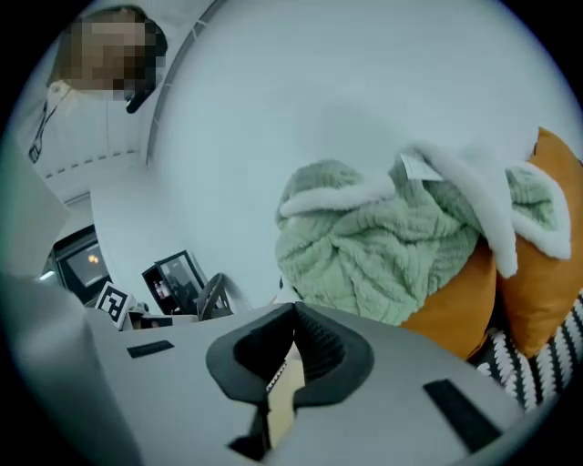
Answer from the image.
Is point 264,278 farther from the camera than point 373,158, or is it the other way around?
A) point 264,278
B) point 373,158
A
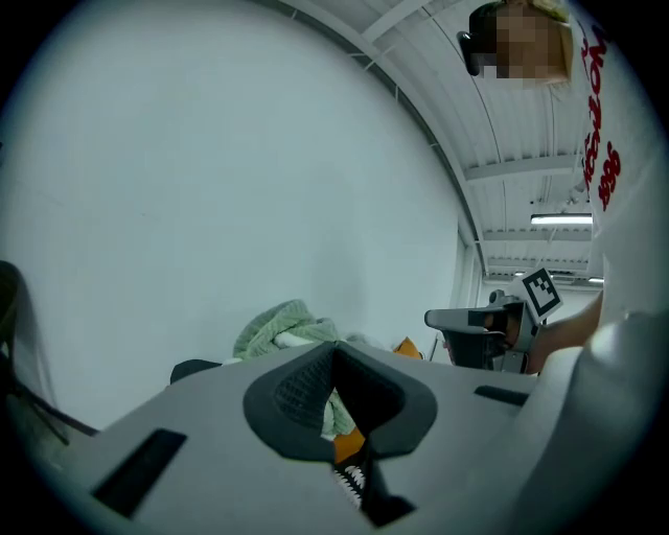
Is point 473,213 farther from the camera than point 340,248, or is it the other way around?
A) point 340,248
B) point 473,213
B
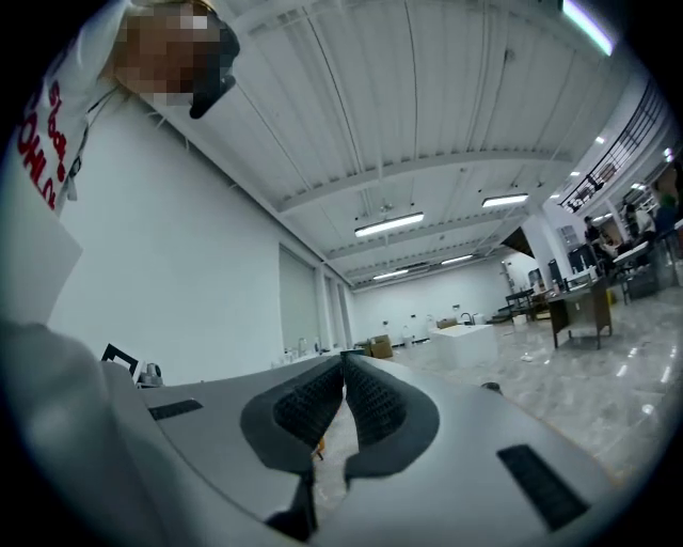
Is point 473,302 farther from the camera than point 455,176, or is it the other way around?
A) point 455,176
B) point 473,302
B
